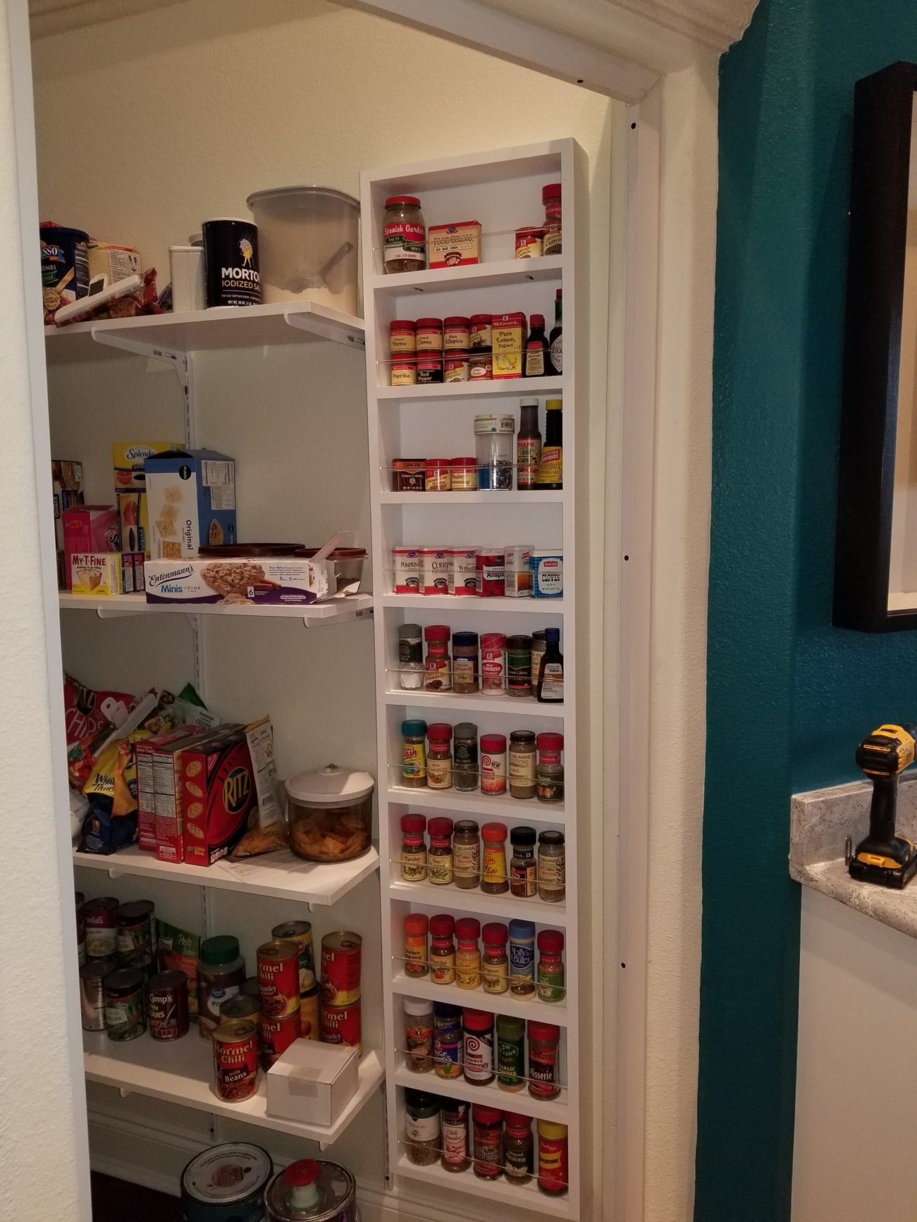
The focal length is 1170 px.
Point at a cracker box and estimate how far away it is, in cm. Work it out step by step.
Location: (215, 793)
Opposite edges: (206, 864), (225, 726)
Apparent span = sqrt((225 - 206)^2 + (864 - 726)^2) = 139 px
Actual span: about 20.7 cm
Depth = focal length * actual span / apparent span = 1170 * 20.7 / 139 = 174.2 cm
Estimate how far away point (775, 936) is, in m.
1.468
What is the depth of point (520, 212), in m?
1.631
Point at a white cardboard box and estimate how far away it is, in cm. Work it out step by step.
Location: (312, 1082)
Opposite edges: (267, 1108), (359, 1055)
Apparent span = sqrt((359 - 267)^2 + (1108 - 1055)^2) = 106 px
Actual span: about 15.2 cm
Depth = focal length * actual span / apparent span = 1170 * 15.2 / 106 = 167.8 cm
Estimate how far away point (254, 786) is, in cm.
180.5
